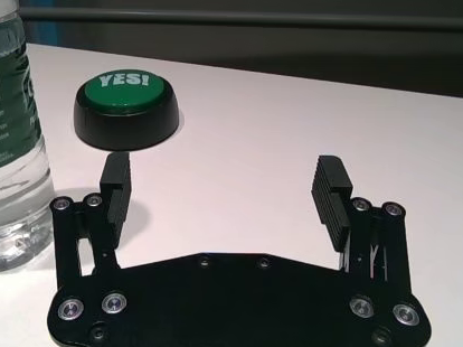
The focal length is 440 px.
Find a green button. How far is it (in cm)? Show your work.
Position in the image: (120, 91)
Endpoints: (85, 91), (162, 91)
Size in pixels = 162 - 85 = 77 px
True size ≈ 6.2 cm
Distance from the camera = focal length × true size / size in pixels = 440 × 6.2 / 77 = 35.4 cm
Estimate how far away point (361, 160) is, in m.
0.33
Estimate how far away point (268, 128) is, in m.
0.37
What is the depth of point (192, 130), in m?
0.37
